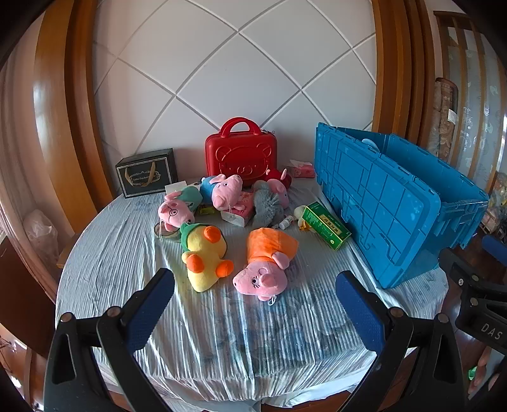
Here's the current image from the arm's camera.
Question: Which sits further from the lens, the glossy green rectangular carton located at (326, 224) or the dark gift box located at (146, 174)?
[1] the glossy green rectangular carton
[2] the dark gift box
Answer: [2] the dark gift box

Question: how far away is the small white bottle located at (284, 222) from the camera in this shot
[1] 62.2 centimetres
[2] 131.4 centimetres
[3] 29.4 centimetres
Answer: [1] 62.2 centimetres

Question: the glossy green rectangular carton located at (326, 224), width
[1] 4.3 centimetres
[2] 7.2 centimetres
Answer: [2] 7.2 centimetres

Question: Report the depth value at the round table located at (202, 333).
[1] 34.0 centimetres
[2] 70.5 centimetres
Answer: [1] 34.0 centimetres

Question: Q: distance between the fuzzy grey plush toy located at (266, 206) and the orange dress located at (270, 245)?
[1] 40.8 centimetres
[2] 20.3 centimetres
Answer: [2] 20.3 centimetres

Question: Tell me how far into the scene the fuzzy grey plush toy located at (266, 206) sits, measured from the camera.
[1] 100.6 centimetres
[2] 62.8 centimetres
[3] 39.2 centimetres
Answer: [2] 62.8 centimetres

